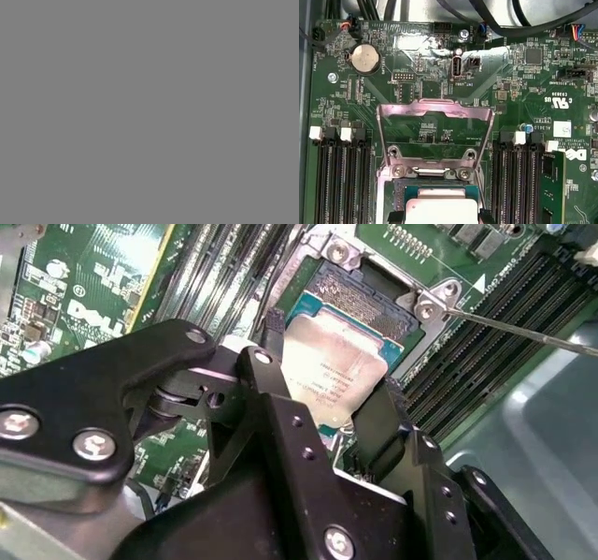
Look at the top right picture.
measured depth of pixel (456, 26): 18.9 centimetres
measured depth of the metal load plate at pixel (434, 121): 18.3 centimetres
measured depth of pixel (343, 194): 17.2 centimetres
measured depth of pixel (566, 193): 18.9 centimetres
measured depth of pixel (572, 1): 21.1 centimetres
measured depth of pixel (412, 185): 15.0 centimetres
